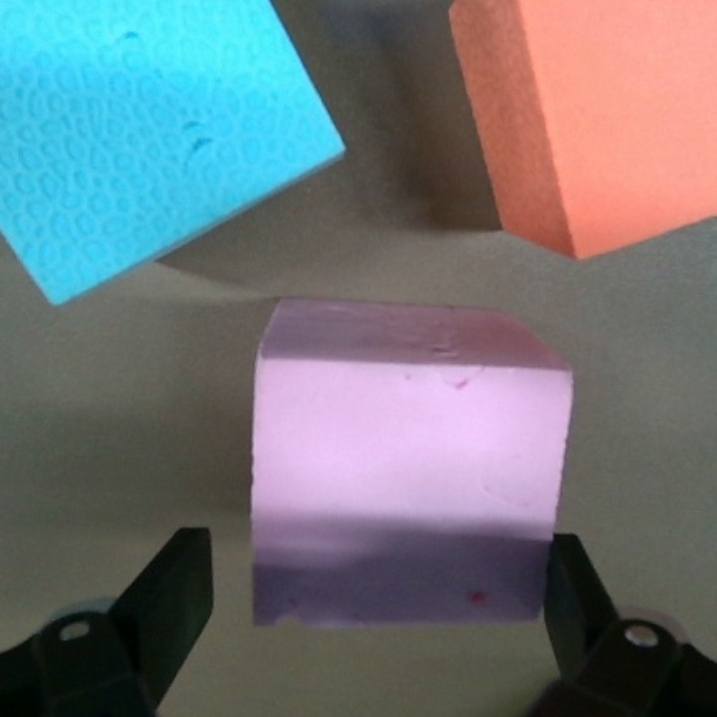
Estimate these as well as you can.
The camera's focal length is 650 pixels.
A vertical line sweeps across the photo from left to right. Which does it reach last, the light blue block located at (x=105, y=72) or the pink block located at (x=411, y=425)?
the pink block
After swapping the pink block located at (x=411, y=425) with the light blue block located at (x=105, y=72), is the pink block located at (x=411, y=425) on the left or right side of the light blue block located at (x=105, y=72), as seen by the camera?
left
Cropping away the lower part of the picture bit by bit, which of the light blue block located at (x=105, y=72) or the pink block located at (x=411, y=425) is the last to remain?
the light blue block
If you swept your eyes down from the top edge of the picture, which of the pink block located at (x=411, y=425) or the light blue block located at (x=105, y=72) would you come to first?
the light blue block
